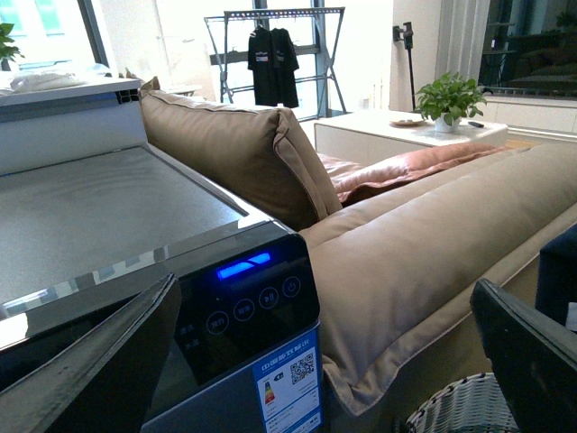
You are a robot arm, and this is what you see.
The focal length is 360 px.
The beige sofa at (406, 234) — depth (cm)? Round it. The beige sofa at (406, 234) sits about 54 cm away.
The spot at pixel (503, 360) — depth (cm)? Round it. The spot at pixel (503, 360) sits about 9 cm away.
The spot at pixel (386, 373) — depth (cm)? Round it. The spot at pixel (386, 373) sits about 41 cm away.
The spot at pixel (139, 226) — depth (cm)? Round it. The spot at pixel (139, 226) sits about 36 cm away.
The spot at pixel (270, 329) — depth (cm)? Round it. The spot at pixel (270, 329) sits about 30 cm away.
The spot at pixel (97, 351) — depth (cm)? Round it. The spot at pixel (97, 351) sits about 7 cm away.
